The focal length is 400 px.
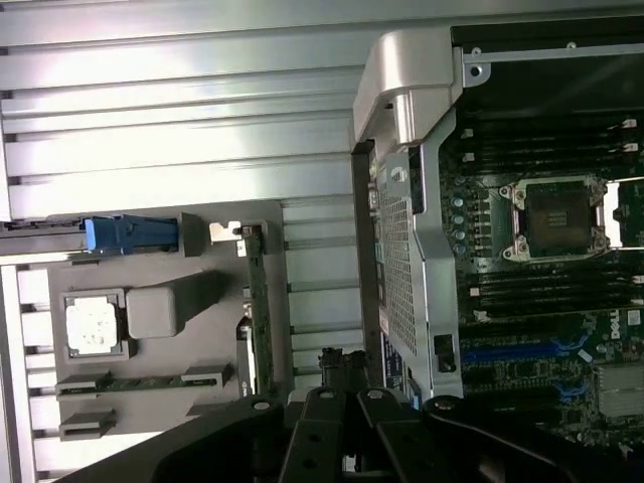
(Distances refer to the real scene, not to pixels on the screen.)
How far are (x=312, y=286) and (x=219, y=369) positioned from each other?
111mm

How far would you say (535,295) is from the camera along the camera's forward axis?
355mm

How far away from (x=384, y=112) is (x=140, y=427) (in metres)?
0.35

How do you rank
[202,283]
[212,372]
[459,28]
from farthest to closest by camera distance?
1. [212,372]
2. [202,283]
3. [459,28]

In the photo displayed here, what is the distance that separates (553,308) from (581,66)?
213 mm

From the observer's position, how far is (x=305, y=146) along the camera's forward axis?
0.37m

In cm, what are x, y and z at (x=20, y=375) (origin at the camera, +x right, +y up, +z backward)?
(-28.5, -12.3, -37.2)

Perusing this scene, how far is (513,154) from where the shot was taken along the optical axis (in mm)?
351

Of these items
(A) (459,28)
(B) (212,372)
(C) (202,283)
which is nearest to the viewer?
(A) (459,28)

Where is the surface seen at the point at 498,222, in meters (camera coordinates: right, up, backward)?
(0.159, 0.021, -0.354)

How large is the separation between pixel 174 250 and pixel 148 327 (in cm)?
11.4

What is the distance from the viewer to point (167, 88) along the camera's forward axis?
0.37 meters

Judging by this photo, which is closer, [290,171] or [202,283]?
[202,283]

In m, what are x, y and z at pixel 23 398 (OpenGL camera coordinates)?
(-0.283, -0.145, -0.372)

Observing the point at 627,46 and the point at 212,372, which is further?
the point at 212,372

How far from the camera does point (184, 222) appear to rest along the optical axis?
1.078 ft

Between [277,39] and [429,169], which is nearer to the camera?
[429,169]

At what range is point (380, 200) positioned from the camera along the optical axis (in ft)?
1.02

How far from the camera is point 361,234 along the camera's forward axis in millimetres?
355

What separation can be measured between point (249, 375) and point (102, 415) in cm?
17.0

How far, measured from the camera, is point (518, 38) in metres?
0.20

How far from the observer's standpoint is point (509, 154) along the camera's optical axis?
0.35 m

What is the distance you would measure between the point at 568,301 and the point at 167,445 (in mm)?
374
